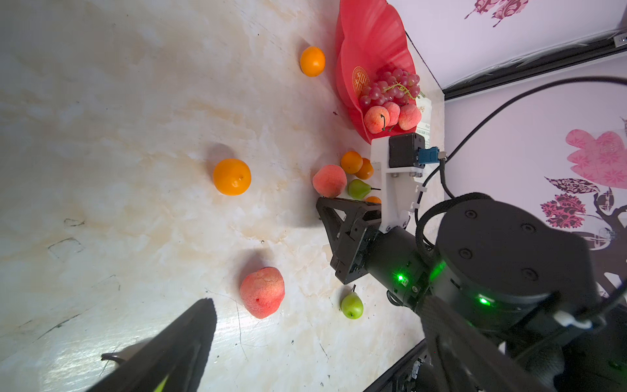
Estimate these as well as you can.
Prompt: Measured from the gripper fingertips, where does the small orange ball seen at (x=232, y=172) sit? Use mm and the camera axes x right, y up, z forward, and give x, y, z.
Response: (-72, 63, 95)

